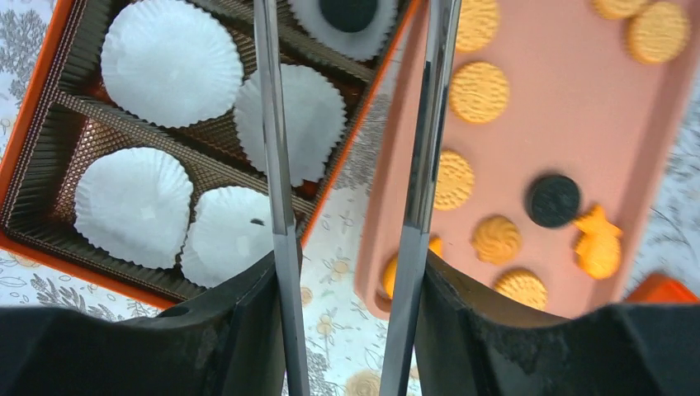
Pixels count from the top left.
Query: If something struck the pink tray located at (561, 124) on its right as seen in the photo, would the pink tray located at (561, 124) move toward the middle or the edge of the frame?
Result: the middle
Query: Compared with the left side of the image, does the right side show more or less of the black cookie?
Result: more
